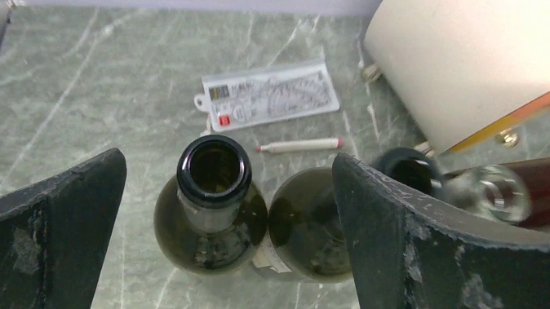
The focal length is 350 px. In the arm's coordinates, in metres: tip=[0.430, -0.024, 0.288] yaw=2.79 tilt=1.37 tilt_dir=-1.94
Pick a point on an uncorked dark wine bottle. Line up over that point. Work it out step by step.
Uncorked dark wine bottle: pixel (210, 210)
Spot straight below the gripper: (227, 156)
Error right in the picture ≈ -0.006 m
Error up in the picture ≈ -0.025 m
Picture right, in the arm's axes = (cos(yaw), sin(yaw)) = (cos(2.79), sin(2.79)) = (-0.939, 0.344)
Picture up, in the arm's axes = (-sin(yaw), cos(yaw)) = (-0.344, -0.939)
Move = error right · picture right + error up · picture up = -0.006 · (-0.939, 0.344) + (-0.025) · (-0.344, -0.939) = (0.014, 0.021) m
Target = tip + move = (0.430, -0.024) + (0.014, 0.021) = (0.444, -0.003) m
Length of the move = √(0.014² + 0.021²) = 0.025 m
Lined up to begin with (within 0.02 m)? 0.025 ≥ 0.02, so no
